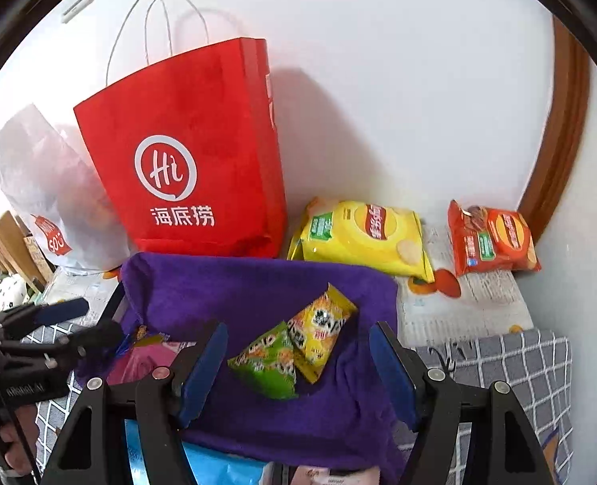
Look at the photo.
- the spot at (152, 239) range from camera: 30.9 cm
- the spot at (103, 135) range from camera: 19.6 cm
- the spot at (106, 293) range from camera: 29.8 cm
- the spot at (405, 127) range from camera: 28.9 cm
